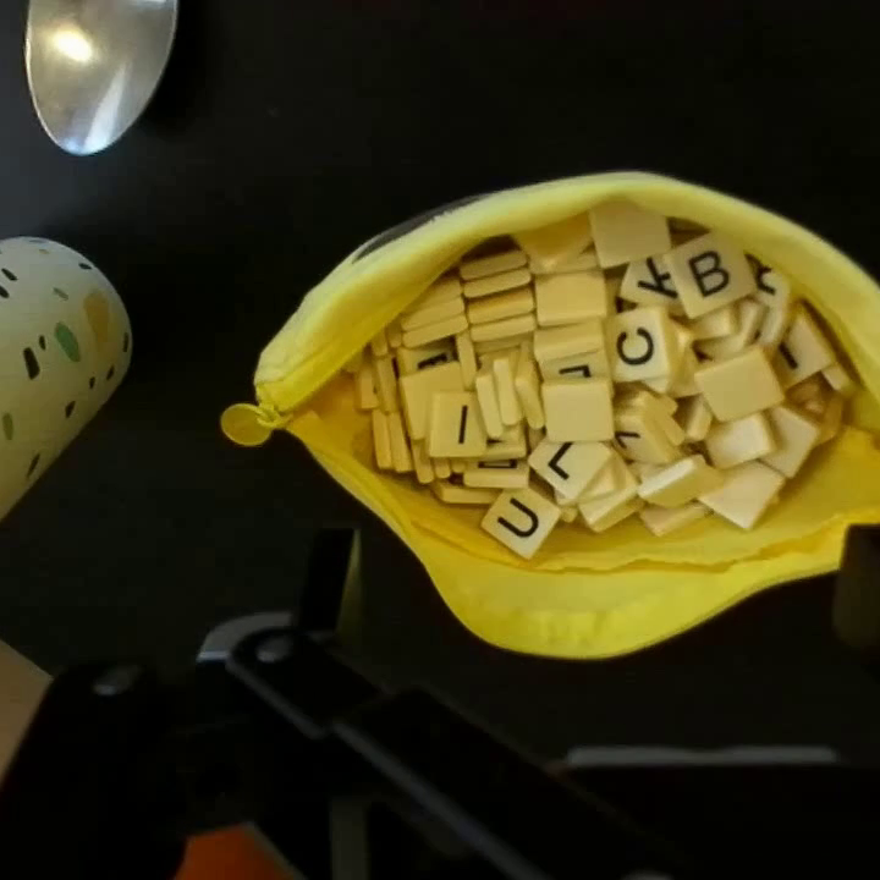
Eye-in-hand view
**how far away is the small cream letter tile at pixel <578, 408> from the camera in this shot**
24.8 centimeters

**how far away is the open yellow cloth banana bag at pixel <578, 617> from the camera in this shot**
25.1 centimeters

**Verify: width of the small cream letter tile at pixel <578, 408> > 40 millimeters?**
no

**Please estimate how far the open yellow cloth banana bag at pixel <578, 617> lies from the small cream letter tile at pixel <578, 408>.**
5.9 centimeters

